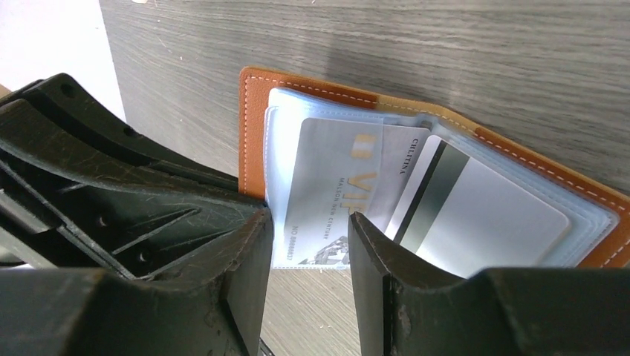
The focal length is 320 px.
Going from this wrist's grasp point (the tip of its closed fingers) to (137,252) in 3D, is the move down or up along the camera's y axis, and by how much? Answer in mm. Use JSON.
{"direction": "down", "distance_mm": 22}

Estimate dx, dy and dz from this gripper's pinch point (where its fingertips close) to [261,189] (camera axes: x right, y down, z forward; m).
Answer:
(-0.025, -0.012, 0.014)

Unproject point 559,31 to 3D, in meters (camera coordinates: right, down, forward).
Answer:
(0.073, -0.045, 0.096)

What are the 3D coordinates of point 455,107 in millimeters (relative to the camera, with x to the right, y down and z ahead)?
(55, -28, 126)

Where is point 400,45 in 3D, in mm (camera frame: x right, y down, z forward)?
(36, -57, 136)

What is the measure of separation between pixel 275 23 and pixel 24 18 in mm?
523

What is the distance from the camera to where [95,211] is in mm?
154

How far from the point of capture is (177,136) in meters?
0.38

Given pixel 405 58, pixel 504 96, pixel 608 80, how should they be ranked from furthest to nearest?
pixel 405 58 → pixel 504 96 → pixel 608 80

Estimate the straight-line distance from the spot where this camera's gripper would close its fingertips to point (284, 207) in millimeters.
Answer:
12

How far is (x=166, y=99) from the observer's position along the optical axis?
0.38 m

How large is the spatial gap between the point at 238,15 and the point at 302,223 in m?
0.15

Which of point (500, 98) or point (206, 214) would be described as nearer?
point (500, 98)

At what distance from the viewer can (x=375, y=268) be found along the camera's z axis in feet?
0.26

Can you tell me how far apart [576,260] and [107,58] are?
656 millimetres

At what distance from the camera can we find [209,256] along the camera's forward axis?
0.09 m

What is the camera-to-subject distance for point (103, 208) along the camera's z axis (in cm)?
15.7

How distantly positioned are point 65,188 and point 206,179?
60 mm

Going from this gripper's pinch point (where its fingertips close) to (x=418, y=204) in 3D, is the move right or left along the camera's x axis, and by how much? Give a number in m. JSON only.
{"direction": "right", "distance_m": 0.048}

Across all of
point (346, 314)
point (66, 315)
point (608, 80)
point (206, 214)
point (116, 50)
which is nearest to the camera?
point (66, 315)

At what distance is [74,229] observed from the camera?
14.6 cm

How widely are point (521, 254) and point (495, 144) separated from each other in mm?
39

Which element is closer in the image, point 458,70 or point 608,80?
point 608,80

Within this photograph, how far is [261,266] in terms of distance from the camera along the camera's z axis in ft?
0.37

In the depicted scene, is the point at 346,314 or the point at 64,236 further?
the point at 346,314

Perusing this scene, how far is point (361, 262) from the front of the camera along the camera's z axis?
100 millimetres

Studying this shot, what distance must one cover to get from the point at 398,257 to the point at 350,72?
0.10m
